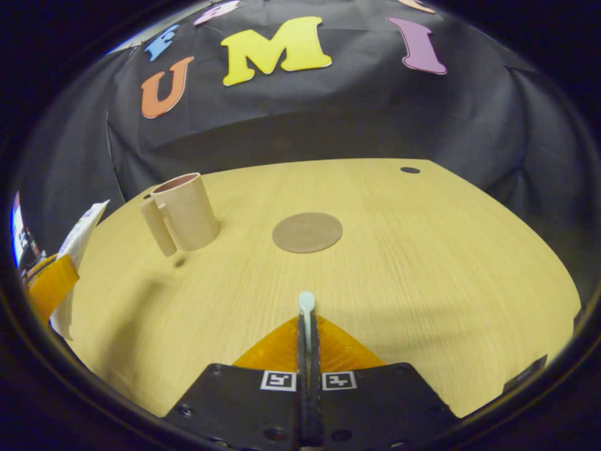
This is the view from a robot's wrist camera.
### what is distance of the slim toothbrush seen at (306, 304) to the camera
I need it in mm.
Approximately 148 mm.

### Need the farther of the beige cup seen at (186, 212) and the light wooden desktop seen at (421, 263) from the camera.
The beige cup, by depth.

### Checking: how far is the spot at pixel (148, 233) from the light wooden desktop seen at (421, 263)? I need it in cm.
Best guess: 45.6 cm.

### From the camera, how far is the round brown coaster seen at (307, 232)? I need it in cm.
Maybe 25.3 cm.

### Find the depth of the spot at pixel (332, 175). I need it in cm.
45.8 cm from the camera.

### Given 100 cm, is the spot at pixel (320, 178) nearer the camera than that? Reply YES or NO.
YES

